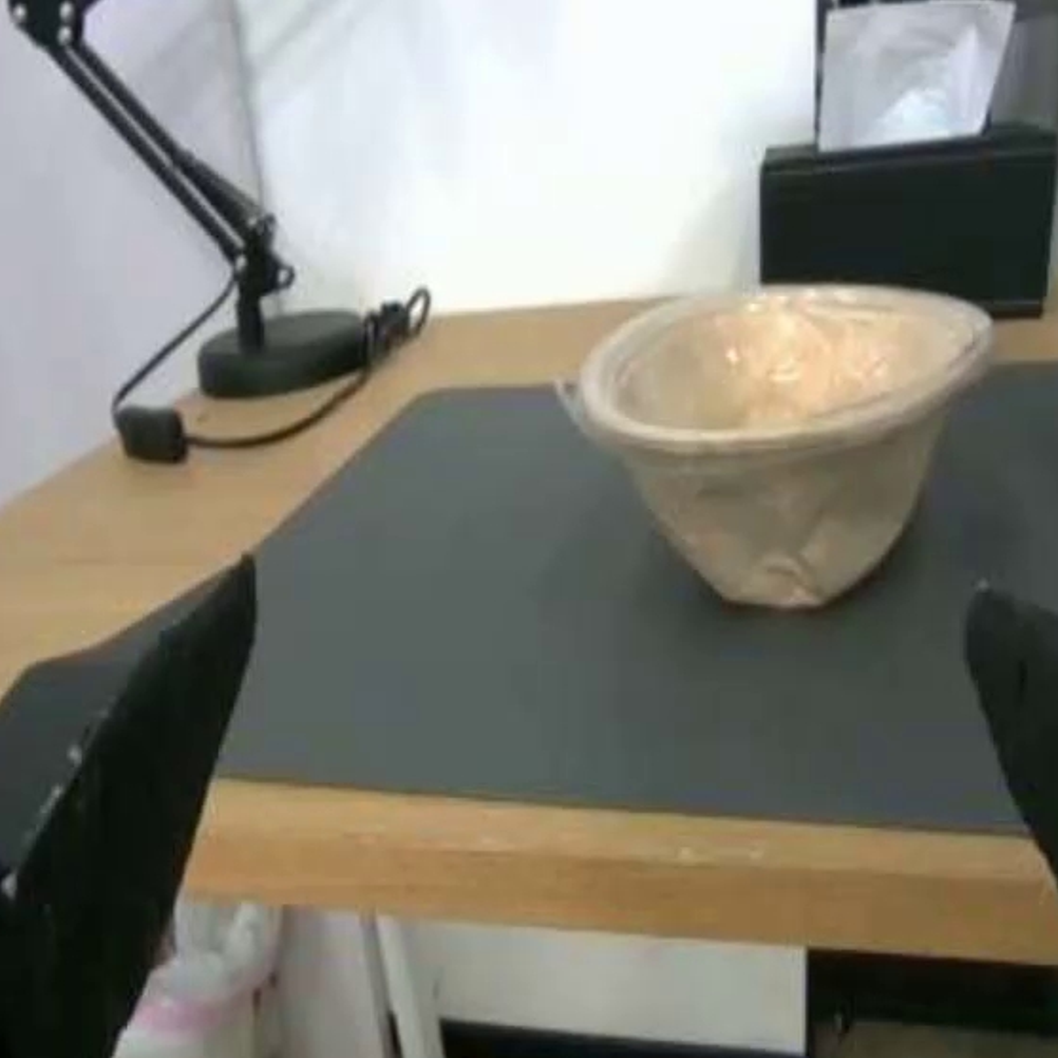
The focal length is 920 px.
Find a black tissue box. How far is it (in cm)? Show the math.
Position in the image: (939, 213)
Edges: (760, 220), (1051, 220)
Apparent size = 1051 − 760 = 291 px
Actual size ≈ 19.4 cm
Distance = focal length × actual size / apparent size = 920 × 19.4 / 291 = 61.3 cm
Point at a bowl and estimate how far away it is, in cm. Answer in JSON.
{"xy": [806, 475], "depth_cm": 30.2}
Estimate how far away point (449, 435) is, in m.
0.58
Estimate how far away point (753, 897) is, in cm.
26.9
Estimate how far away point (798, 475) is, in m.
0.30
